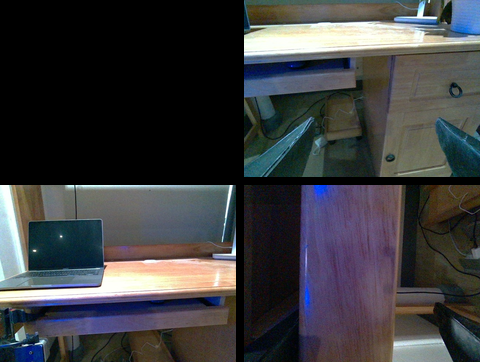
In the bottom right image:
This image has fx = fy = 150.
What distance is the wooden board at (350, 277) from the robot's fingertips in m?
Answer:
0.039 m
